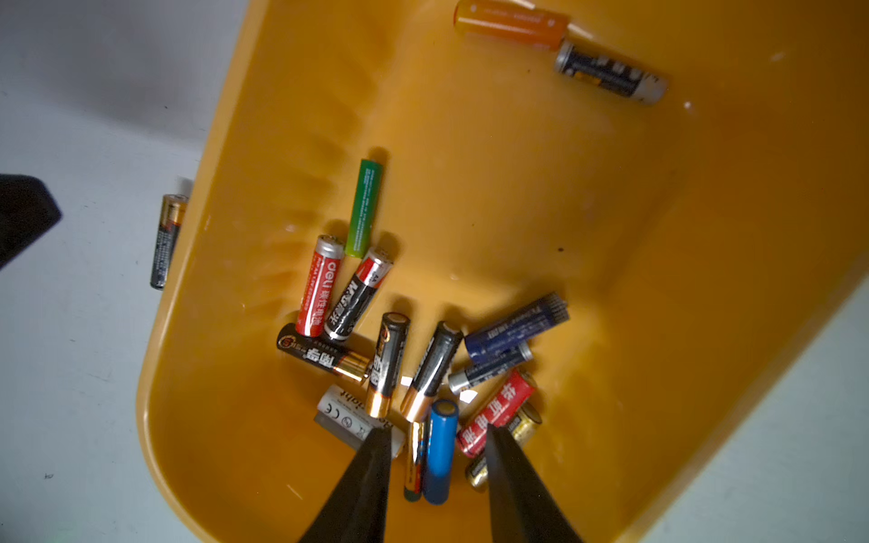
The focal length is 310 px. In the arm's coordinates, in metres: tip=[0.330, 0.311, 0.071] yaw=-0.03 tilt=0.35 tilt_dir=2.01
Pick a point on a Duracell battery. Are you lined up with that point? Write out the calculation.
Duracell battery: pixel (448, 336)
Where the gripper would land: (452, 367)
Gap right in the image ≈ -0.001 m
Gap up in the image ≈ 0.014 m
Image right, in the arm's axes = (cos(yaw), sin(yaw)) = (cos(-0.03), sin(-0.03)) = (1.000, -0.030)
Image up, in the arm's axes = (-sin(yaw), cos(yaw)) = (0.030, 1.000)
Move = gap right × image right + gap up × image up = -0.001 × (1.000, -0.030) + 0.014 × (0.030, 1.000) = (-0.001, 0.014) m
Goal = tip + move = (0.330, 0.311) + (-0.001, 0.014) = (0.329, 0.325) m
Distance to move = √((-0.001)² + 0.014²) = 0.014 m
Lined up (within 0.02 m)? 0.014 < 0.02, so yes
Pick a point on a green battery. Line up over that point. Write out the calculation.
Green battery: pixel (369, 168)
Where the gripper would land: (452, 367)
Gap right in the image ≈ -0.038 m
Gap up in the image ≈ 0.085 m
Image right, in the arm's axes = (cos(yaw), sin(yaw)) = (cos(-0.03), sin(-0.03)) = (1.000, -0.030)
Image up, in the arm's axes = (-sin(yaw), cos(yaw)) = (0.030, 1.000)
Move = gap right × image right + gap up × image up = -0.038 × (1.000, -0.030) + 0.085 × (0.030, 1.000) = (-0.035, 0.086) m
Goal = tip + move = (0.330, 0.311) + (-0.035, 0.086) = (0.295, 0.397) m
Distance to move = √((-0.035)² + 0.086²) = 0.093 m
Lined up already (within 0.02 m)? 0.093 ≥ 0.02, so no
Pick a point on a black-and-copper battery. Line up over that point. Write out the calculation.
Black-and-copper battery: pixel (173, 208)
Where the gripper would land: (452, 367)
Gap right in the image ≈ -0.140 m
Gap up in the image ≈ 0.069 m
Image right, in the arm's axes = (cos(yaw), sin(yaw)) = (cos(-0.03), sin(-0.03)) = (1.000, -0.030)
Image up, in the arm's axes = (-sin(yaw), cos(yaw)) = (0.030, 1.000)
Move = gap right × image right + gap up × image up = -0.140 × (1.000, -0.030) + 0.069 × (0.030, 1.000) = (-0.138, 0.073) m
Goal = tip + move = (0.330, 0.311) + (-0.138, 0.073) = (0.192, 0.384) m
Distance to move = √((-0.138)² + 0.073²) = 0.156 m
Lined up already (within 0.02 m)? 0.156 ≥ 0.02, so no
